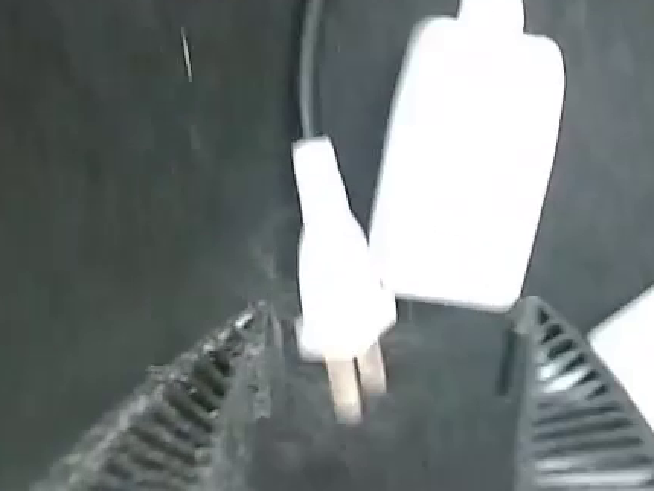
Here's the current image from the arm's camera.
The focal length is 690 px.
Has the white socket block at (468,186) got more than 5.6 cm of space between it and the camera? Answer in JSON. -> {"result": true}
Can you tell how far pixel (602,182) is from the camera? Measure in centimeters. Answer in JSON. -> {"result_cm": 15.9}
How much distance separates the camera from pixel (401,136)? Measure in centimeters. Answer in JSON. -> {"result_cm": 13.5}
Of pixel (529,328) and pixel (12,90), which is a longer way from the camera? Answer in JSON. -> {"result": "pixel (12,90)"}
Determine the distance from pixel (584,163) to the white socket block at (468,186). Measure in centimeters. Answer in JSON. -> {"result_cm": 4.0}
